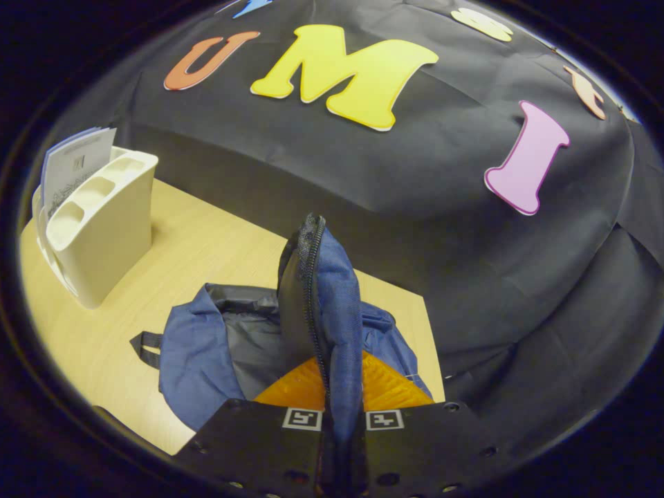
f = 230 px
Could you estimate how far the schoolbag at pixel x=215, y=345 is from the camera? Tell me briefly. 24.6 centimetres or so.
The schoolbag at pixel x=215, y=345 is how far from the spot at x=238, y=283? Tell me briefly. I get 16.1 centimetres.
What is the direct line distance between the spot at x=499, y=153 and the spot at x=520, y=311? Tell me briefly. Just about 48.4 centimetres.
